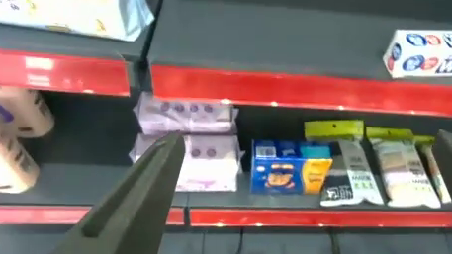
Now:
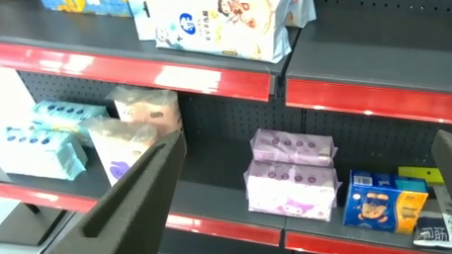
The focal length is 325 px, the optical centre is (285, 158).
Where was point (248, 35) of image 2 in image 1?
[79, 4]
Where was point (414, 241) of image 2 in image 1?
[322, 202]
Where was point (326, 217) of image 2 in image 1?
[232, 188]
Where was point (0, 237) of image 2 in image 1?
out of view
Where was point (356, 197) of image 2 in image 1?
[260, 169]
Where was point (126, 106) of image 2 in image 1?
out of view
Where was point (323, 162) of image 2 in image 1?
[224, 128]
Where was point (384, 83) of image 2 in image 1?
[275, 68]
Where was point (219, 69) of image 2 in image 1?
[48, 56]
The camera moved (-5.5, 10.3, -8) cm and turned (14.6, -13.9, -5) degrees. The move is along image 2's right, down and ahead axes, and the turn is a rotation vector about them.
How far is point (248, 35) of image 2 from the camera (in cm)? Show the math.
In image 1: (79, 4)
Lens distortion: small
Corrected for the turn = (79, 4) rotated by (-14.6, 13.9, 5) degrees = (196, 96)
Parallax in y = 96 − 35 = 61 px
Pixels from centre = 96 − 158 = -62 px
Depth = (focal length × move down − pixels from centre × move ahead) / parallax = (325 × 10.3 − (-62) × (-8)) / 61 = (3347.5 − 496) / 61 = 2851.5 / 61 = 46.7 cm
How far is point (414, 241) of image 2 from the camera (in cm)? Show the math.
In image 1: (322, 202)
Lens distortion: small
Corrected for the turn = (322, 202) rotated by (-14.6, 13.9, 5) degrees = (404, 305)
Parallax in y = 305 − 241 = 64 px
Pixels from centre = 305 − 158 = 147 px
Depth = (focal length × move down − pixels from centre × move ahead) / parallax = (325 × 10.3 − 147 × (-8)) / 64 = (3347.5 − (-1176)) / 64 = 4523.5 / 64 = 70.7 cm
